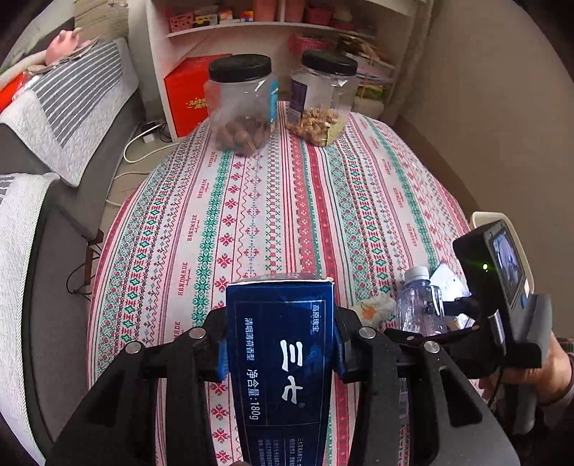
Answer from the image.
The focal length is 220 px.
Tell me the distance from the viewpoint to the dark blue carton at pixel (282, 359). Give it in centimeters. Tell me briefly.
Somewhere near 7.4 centimetres.
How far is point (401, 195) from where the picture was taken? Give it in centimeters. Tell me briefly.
33.0 centimetres from the camera.
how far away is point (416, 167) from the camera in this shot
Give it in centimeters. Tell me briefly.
I'd estimate 36.6 centimetres.
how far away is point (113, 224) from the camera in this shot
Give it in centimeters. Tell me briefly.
The depth is 27.1 centimetres.
